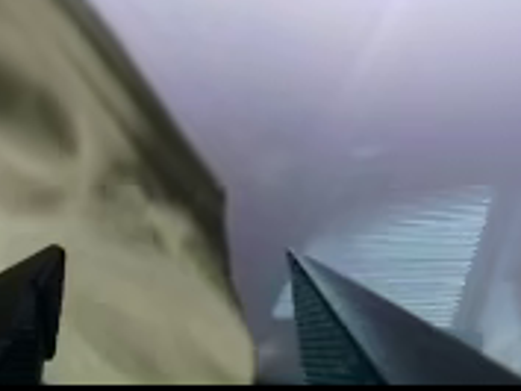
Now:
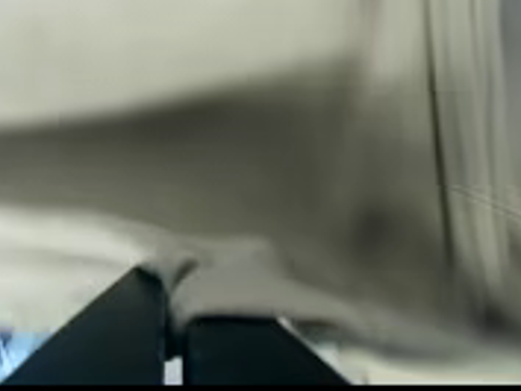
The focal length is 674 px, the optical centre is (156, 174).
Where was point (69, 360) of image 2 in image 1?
on the gripper
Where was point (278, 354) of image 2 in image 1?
on the gripper
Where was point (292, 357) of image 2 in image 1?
on the gripper
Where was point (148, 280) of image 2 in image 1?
on the gripper
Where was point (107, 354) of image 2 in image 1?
on the gripper
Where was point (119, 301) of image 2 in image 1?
on the gripper
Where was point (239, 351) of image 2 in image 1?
on the gripper
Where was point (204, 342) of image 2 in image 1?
on the gripper
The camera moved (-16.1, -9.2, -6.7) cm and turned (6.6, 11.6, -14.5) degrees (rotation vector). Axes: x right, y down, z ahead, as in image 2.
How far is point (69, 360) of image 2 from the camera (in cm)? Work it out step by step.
Match in image 1: it moves with the camera, so can't triangulate
Depth by eye ≈ 10.3 cm
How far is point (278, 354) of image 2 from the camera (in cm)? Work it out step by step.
Match in image 1: it moves with the camera, so can't triangulate
Depth by eye ≈ 10.6 cm
